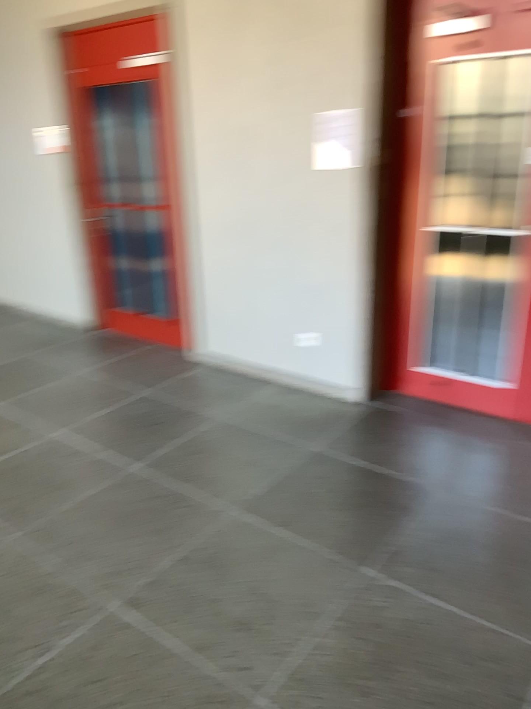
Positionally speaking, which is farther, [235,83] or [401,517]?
[235,83]

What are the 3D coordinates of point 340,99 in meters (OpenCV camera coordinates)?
(0.43, -1.41, 3.38)

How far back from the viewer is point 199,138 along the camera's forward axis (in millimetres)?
3738

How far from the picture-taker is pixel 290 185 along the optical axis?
3.65 metres

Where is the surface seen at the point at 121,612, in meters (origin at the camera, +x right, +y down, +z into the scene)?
(-0.51, 0.95, 2.10)

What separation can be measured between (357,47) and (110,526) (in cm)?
279

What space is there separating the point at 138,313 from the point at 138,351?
12.3 inches

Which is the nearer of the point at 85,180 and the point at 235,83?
the point at 235,83

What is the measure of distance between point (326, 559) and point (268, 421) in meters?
1.25

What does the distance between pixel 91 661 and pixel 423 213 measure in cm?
263

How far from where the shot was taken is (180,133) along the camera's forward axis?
384 centimetres

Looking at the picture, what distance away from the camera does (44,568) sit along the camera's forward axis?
234 centimetres

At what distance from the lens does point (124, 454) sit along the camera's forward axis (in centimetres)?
318

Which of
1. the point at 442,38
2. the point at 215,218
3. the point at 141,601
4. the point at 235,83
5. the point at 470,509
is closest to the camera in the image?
the point at 141,601

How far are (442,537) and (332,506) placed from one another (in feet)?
1.62

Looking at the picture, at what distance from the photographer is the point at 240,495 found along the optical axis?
2781mm

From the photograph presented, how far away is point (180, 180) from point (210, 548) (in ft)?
8.24

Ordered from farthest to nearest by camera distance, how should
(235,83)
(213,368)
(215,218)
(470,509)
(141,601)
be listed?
(213,368) → (215,218) → (235,83) → (470,509) → (141,601)

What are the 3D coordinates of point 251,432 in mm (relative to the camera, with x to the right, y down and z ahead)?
(-73, 490, 3381)

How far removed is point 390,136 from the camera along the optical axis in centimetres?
326

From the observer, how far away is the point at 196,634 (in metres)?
2.00

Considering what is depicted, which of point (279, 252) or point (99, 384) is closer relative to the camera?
point (279, 252)

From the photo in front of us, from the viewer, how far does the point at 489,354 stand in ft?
11.2
